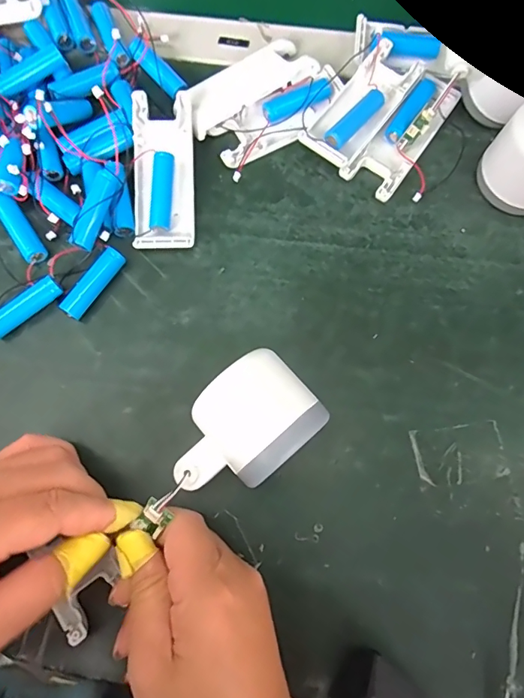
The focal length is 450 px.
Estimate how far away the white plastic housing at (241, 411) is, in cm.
24.7
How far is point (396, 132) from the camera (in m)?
0.302
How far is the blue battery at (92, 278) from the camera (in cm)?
29.1
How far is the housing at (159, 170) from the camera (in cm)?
30.3
